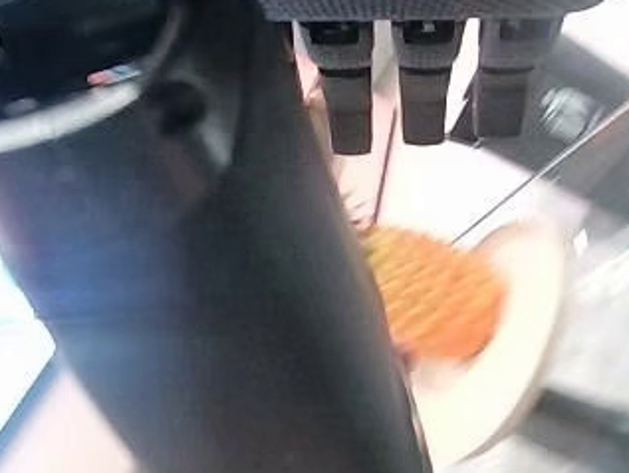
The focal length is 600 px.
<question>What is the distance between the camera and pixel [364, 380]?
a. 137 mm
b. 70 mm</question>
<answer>b</answer>
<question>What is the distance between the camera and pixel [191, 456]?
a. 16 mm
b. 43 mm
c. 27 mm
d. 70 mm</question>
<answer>d</answer>
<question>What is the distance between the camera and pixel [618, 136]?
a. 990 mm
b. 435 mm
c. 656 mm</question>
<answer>b</answer>
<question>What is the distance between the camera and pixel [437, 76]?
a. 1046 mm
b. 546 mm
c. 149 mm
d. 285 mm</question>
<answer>c</answer>
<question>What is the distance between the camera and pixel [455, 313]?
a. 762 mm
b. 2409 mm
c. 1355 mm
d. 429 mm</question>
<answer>d</answer>
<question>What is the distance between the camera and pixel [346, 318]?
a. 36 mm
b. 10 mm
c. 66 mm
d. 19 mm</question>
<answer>c</answer>
